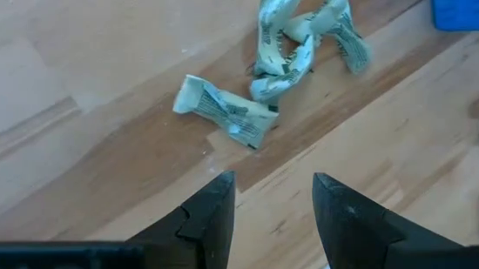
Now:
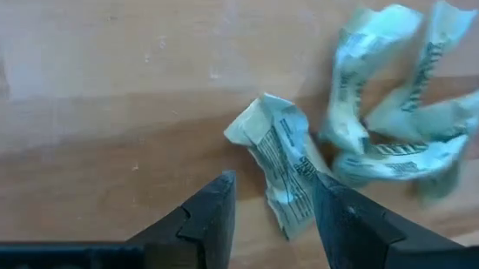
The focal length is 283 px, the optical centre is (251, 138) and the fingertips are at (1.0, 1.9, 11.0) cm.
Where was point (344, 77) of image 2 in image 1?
[265, 27]
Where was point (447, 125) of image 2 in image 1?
[332, 22]
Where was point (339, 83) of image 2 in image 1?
[262, 31]
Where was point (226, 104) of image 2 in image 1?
[191, 70]
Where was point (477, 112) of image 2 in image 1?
[346, 3]
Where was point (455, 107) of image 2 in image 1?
[332, 9]
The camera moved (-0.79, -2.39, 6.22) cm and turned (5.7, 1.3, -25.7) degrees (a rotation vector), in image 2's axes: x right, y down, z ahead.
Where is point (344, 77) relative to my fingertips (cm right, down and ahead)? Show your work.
Match in image 1: (265, 27)
Lens distortion: small
With the camera's turn undone = (265, 27) rotated by (-5.7, -1.3, 25.7) degrees = (298, 73)
Shift in x = 298 - 344 = -46 px
Pixels from centre = 298 - 251 = 47 px
Depth = (focal length × move right - pixels from centre × move ahead) / shift = (283 × (-0.79) - 47 × 6.22) / (-46) = (-223.57 - 292.34) / (-46) = -515.91 / (-46) = 11.2 cm
Right of the camera = (x - centre x) × depth / focal length = (344 - 251) × 11.2 / 283 = 3.7 cm
Down from the camera = (y - centre y) × depth / focal length = (77 - 138) × 11.2 / 283 = -2.4 cm
Offset = (right, down, depth) - fingertips = (3.7, -2.4, 11.2) - (1.0, 1.9, 11.0) = (2.7, -4.3, 0.2) cm
Between the fingers? no
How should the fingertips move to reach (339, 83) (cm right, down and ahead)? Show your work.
Match in image 1: (262, 31)
Lens distortion: small
With the camera's turn undone = (262, 31) rotated by (-5.7, -1.3, 25.7) degrees = (293, 75)
Shift in x = 293 - 339 = -46 px
Pixels from centre = 293 - 251 = 42 px
Depth = (focal length × move right - pixels from centre × move ahead) / shift = (283 × (-0.79) - 42 × 6.22) / (-46) = (-223.57 - 261.24) / (-46) = -484.81 / (-46) = 10.5 cm
Right of the camera = (x - centre x) × depth / focal length = (339 - 251) × 10.5 / 283 = 3.3 cm
Down from the camera = (y - centre y) × depth / focal length = (83 - 138) × 10.5 / 283 = -2.0 cm
Offset = (right, down, depth) - fingertips = (3.3, -2.0, 10.5) - (1.0, 1.9, 11.0) = (2.3, -3.9, -0.5) cm
Between the fingers? no
